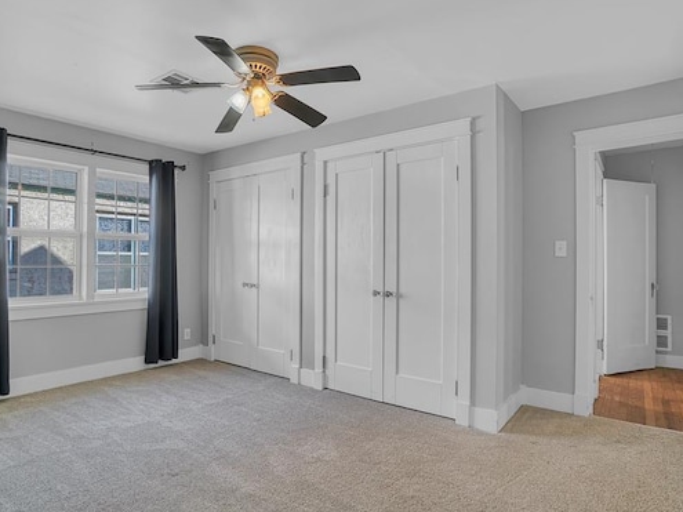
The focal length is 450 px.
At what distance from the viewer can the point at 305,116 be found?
278 cm

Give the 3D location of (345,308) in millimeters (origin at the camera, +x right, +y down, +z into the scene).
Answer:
(33, 470, 4039)

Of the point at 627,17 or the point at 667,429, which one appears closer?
the point at 627,17

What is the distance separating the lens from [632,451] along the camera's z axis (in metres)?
2.86

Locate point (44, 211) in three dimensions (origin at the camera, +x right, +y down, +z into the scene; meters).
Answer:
(-2.76, -0.41, 4.12)

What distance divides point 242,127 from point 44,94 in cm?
159

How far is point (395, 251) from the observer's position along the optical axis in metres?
3.72

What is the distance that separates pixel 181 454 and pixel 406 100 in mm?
2991

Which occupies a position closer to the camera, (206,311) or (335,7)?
(335,7)

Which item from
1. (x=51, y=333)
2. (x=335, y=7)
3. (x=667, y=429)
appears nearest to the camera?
(x=335, y=7)

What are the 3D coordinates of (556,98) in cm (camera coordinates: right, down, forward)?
(166, -121, 351)

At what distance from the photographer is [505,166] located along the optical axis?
3.41 metres

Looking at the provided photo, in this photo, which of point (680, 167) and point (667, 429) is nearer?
point (667, 429)

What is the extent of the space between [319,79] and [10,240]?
10.8 ft

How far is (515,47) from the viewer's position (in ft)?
8.86

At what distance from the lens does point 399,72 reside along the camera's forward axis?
9.98ft

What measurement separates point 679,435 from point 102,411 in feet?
13.7

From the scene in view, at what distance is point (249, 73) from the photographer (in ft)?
8.26

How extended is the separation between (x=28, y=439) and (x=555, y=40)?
413 centimetres

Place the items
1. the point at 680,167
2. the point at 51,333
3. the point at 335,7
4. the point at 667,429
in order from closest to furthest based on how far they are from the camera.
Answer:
the point at 335,7
the point at 667,429
the point at 51,333
the point at 680,167

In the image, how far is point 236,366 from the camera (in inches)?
195

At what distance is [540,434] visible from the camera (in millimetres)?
3131

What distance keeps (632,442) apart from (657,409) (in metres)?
0.95
